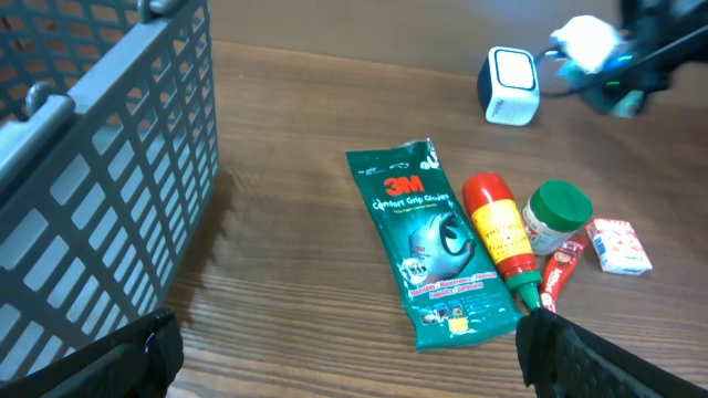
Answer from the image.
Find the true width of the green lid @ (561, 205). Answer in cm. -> Roughly 6.3 cm
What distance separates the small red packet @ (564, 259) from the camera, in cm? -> Roughly 46.2 cm
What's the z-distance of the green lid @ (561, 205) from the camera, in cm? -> Roughly 42.6 cm
